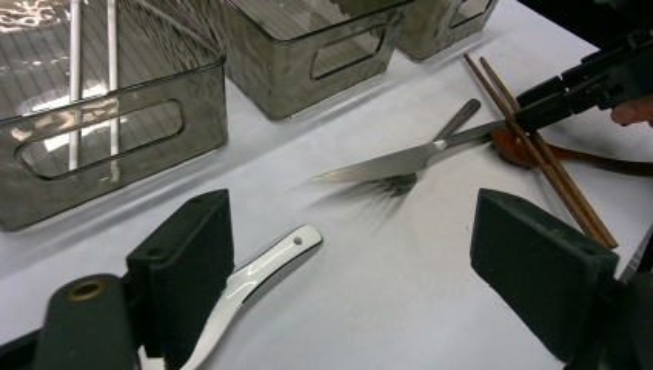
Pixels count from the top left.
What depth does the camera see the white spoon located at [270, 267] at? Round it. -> 20 centimeters
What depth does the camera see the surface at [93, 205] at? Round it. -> 22 centimeters
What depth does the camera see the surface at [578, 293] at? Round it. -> 6 centimeters
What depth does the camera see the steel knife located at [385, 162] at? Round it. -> 26 centimeters
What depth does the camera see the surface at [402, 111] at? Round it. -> 32 centimeters
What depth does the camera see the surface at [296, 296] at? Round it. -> 21 centimeters
